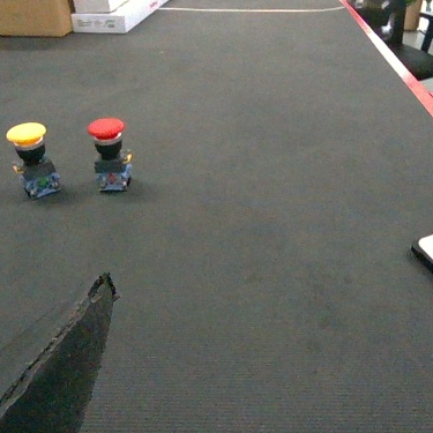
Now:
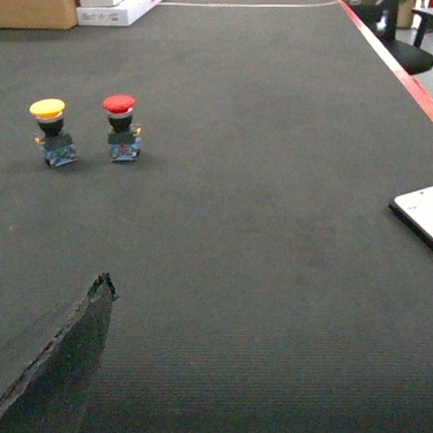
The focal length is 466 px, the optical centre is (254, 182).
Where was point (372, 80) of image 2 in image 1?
[384, 94]
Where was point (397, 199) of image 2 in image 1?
[422, 241]
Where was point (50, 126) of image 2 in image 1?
[29, 154]
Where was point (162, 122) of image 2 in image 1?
[157, 144]
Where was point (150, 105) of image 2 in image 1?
[145, 124]
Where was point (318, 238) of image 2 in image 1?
[331, 289]
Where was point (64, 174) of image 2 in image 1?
[45, 207]
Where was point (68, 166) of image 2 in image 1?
[51, 197]
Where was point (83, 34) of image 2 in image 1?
[78, 41]
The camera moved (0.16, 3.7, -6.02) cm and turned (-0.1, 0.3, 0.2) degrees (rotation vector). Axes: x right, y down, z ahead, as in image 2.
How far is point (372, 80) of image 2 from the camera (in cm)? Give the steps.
Match in image 1: (384, 94)
Lens distortion: small
Corrected for the turn = (384, 94) rotated by (0.1, -0.3, -0.2) degrees = (381, 93)
Shift in y = 93 − 80 = 13 px
Pixels from centre = 93 − 182 = -89 px
Depth = (focal length × move down − pixels from centre × move ahead) / shift = (466 × 3.7 − (-89) × (-6.02)) / 13 = (1724.2 − 535.78) / 13 = 1188.42 / 13 = 91.4 cm
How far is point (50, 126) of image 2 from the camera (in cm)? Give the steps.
Match in image 1: (29, 154)
Lens distortion: small
Corrected for the turn = (29, 154) rotated by (0.1, -0.3, -0.2) degrees = (26, 154)
Shift in y = 154 − 126 = 28 px
Pixels from centre = 154 − 182 = -28 px
Depth = (focal length × move down − pixels from centre × move ahead) / shift = (466 × 3.7 − (-28) × (-6.02)) / 28 = (1724.2 − 168.56) / 28 = 1555.64 / 28 = 55.6 cm
